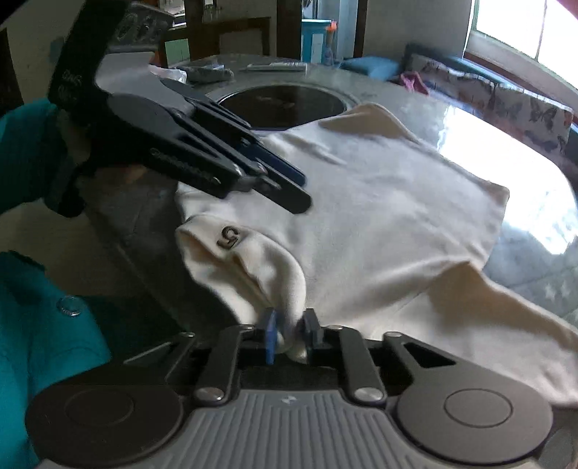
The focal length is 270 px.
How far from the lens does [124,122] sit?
0.11 m

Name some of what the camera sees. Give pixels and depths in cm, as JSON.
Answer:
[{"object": "cream shirt", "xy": [380, 217], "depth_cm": 23.8}]

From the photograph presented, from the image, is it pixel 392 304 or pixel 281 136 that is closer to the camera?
pixel 392 304

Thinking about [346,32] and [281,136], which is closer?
[281,136]

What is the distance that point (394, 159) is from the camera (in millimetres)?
315

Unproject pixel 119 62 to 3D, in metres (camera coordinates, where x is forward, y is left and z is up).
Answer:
(0.114, 0.102, 0.107)

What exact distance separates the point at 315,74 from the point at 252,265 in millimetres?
625

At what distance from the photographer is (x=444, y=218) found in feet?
0.81

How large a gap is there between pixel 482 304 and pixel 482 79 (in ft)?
6.13

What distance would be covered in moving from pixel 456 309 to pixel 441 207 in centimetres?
13.6

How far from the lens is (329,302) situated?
0.519ft

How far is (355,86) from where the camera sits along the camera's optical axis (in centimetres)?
54.9

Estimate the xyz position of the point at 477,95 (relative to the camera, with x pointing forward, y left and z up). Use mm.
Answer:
(1258, -1209, 927)

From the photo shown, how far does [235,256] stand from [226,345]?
86 mm

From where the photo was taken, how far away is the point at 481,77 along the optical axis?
1.21 m

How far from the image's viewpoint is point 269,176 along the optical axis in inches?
6.96

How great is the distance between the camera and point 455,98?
1334 mm
